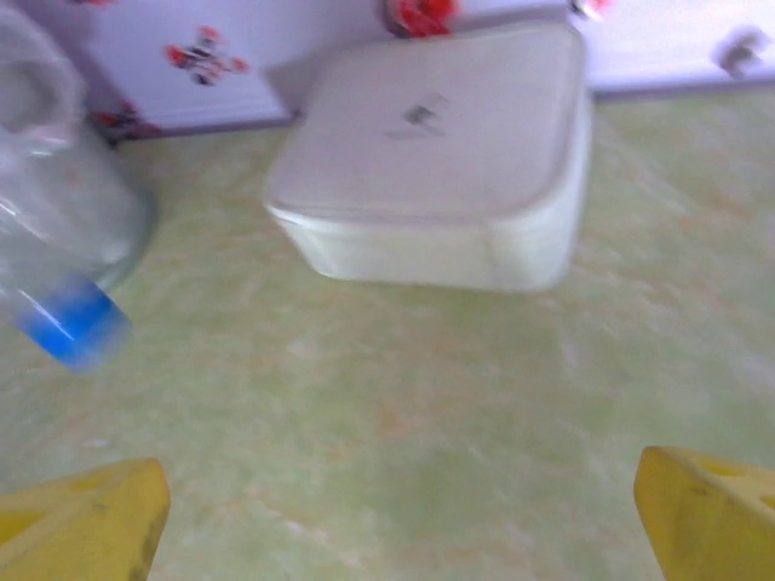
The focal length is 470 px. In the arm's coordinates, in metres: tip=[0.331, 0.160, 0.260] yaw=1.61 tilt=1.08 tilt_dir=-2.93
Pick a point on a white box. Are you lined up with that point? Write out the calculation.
White box: pixel (431, 168)
Where the gripper would land, going straight down: (528, 574)
Gap right in the image ≈ -0.017 m
Gap up in the image ≈ 0.266 m
Image right, in the arm's axes = (cos(yaw), sin(yaw)) = (cos(1.61), sin(1.61)) = (-0.039, 0.999)
Image up, in the arm's axes = (-sin(yaw), cos(yaw)) = (-0.999, -0.039)
Move = gap right · image right + gap up · image up = -0.017 · (-0.039, 0.999) + 0.266 · (-0.999, -0.039) = (-0.265, -0.027) m
New position = tip + move = (0.331, 0.160) + (-0.265, -0.027) = (0.066, 0.133) m
Length of the move = √((-0.265)² + (-0.027)²) = 0.266 m
Lined up (within 0.02 m)? 0.266 ≥ 0.02, so no
